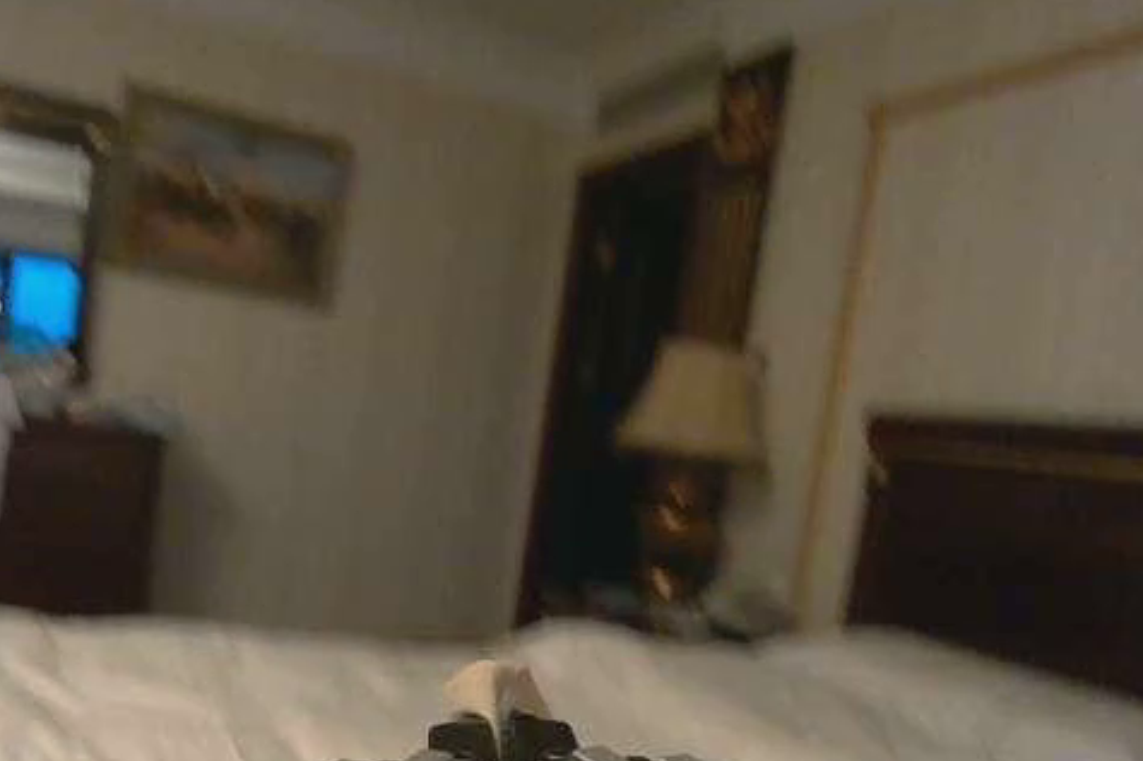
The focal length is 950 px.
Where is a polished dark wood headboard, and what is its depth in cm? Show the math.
Pixel: (1045, 545)
Edge pixels: (1028, 664), (1040, 426)
Size in the image = sqrt((1040 - 1028)^2 + (664 - 426)^2) = 238 px
Physical size: about 49.9 cm
Depth = focal length * physical size / size in the image = 950 * 49.9 / 238 = 199.2 cm
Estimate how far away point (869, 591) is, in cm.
233.8
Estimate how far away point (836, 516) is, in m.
2.541
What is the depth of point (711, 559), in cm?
297.9
